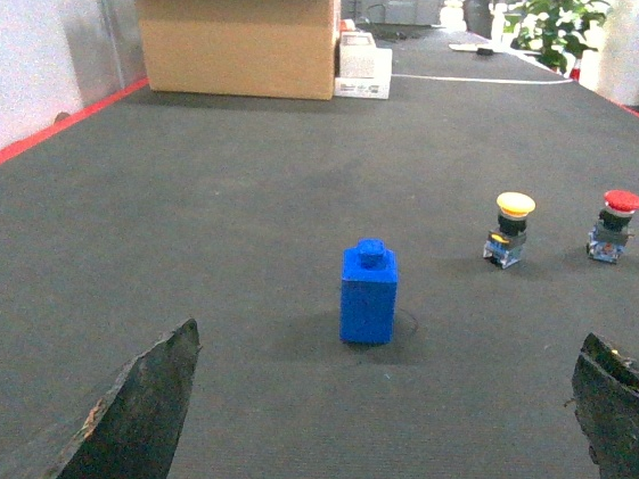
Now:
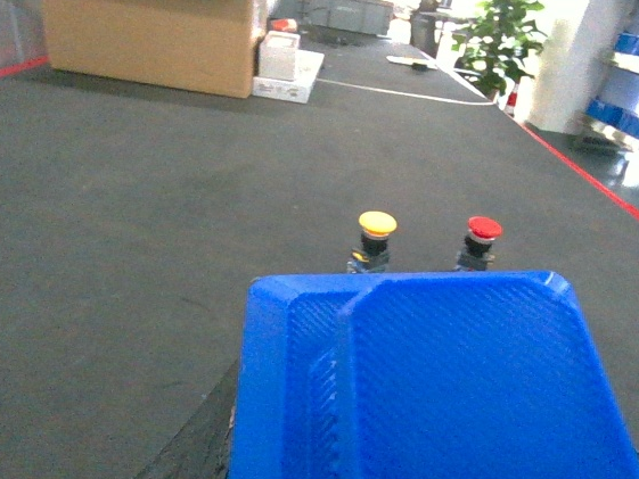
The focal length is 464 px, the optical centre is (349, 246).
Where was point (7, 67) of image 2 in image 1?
[116, 94]
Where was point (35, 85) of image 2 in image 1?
[144, 107]
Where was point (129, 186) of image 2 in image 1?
[254, 189]
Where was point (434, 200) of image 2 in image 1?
[544, 180]
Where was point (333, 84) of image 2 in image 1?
[406, 78]
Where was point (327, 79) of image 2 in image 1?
[399, 73]
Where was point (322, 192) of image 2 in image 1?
[433, 181]
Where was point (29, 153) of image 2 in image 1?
[158, 167]
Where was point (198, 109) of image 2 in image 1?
[291, 114]
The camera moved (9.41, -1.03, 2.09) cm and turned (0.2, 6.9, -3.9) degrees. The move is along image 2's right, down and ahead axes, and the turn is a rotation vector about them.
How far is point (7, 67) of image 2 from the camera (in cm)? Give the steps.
Same point in image 1: (116, 94)
Lens distortion: small
Without the rotation = (116, 94) rotated by (-0.2, -6.9, 3.9) degrees = (54, 67)
Disparity in x = 54 - 7 = 47 px
Pixels from centre = 54 - 349 = -295 px
Depth = (focal length × move right - pixels from centre × move ahead) / disparity = (464 × 9.41 - (-295) × 2.09) / 47 = (4366.24 - (-616.55)) / 47 = 4982.79 / 47 = 106.0 cm
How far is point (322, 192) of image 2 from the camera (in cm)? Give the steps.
Same point in image 1: (433, 181)
Lens distortion: small
Without the rotation = (433, 181) rotated by (-0.2, -6.9, 3.9) degrees = (380, 187)
Disparity in x = 380 - 322 = 58 px
Pixels from centre = 380 - 349 = 31 px
Depth = (focal length × move right - pixels from centre × move ahead) / disparity = (464 × 9.41 - 31 × 2.09) / 58 = (4366.24 - 64.79) / 58 = 4301.45 / 58 = 74.2 cm
